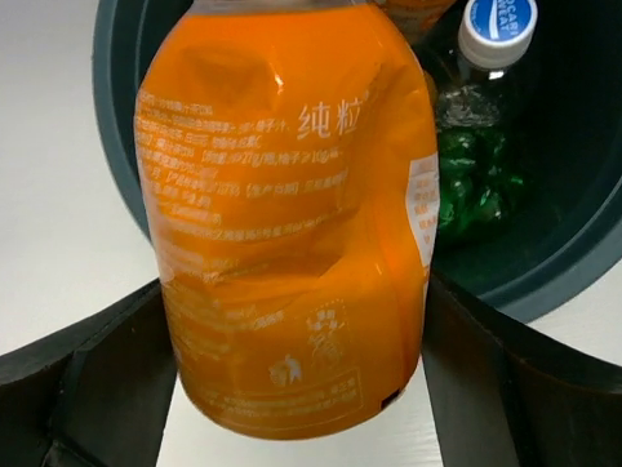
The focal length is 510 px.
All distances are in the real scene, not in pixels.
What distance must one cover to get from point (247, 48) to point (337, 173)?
2.9cm

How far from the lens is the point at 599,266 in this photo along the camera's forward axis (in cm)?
17.2

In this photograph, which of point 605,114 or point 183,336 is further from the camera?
point 605,114

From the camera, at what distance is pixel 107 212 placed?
47.7 centimetres

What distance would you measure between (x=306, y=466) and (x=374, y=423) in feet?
0.230

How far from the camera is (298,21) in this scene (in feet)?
0.313

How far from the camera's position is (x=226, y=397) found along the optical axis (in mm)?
119

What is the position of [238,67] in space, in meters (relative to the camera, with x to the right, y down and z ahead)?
(-0.013, -0.031, 0.093)

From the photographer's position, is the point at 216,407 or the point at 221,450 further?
the point at 221,450

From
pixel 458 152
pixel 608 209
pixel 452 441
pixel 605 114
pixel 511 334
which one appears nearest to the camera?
pixel 511 334

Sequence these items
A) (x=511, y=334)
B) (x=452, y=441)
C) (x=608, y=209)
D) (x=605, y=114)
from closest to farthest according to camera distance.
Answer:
(x=511, y=334)
(x=452, y=441)
(x=608, y=209)
(x=605, y=114)

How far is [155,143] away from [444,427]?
0.092 metres

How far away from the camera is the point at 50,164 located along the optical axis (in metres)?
0.489

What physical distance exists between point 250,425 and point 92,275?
1.330ft

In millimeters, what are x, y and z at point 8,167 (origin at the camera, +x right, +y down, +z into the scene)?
(-297, -65, 498)

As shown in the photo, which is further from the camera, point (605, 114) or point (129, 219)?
point (129, 219)

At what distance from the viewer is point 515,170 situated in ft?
0.810

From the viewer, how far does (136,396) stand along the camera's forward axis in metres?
0.111

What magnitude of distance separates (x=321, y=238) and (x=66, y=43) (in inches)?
19.26

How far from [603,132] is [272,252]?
17.1 centimetres

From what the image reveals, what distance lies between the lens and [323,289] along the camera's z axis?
107mm

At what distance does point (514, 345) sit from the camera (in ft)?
0.287

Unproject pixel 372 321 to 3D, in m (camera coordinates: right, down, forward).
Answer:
(0.014, 0.019, 0.113)
